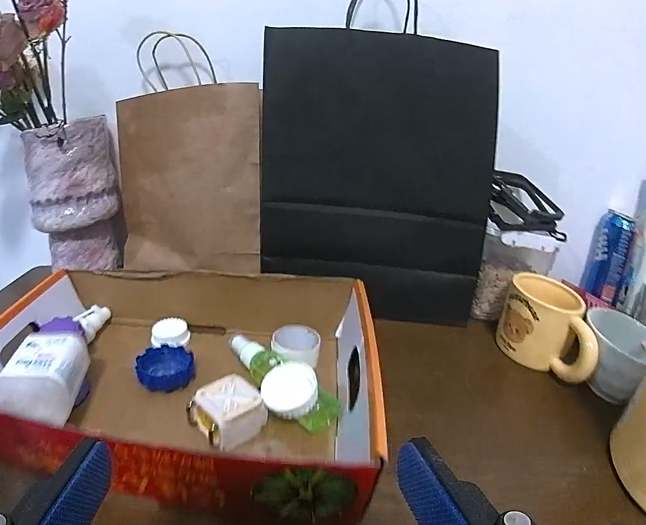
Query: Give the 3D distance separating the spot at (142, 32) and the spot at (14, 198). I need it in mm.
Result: 371 millimeters
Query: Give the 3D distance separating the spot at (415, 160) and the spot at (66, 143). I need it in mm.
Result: 405 millimeters
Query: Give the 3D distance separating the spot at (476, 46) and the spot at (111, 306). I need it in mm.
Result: 488 millimeters
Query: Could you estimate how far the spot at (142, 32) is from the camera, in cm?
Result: 44.7 centimeters
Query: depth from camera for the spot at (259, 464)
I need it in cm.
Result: 17.4 centimeters
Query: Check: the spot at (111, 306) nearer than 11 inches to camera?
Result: no
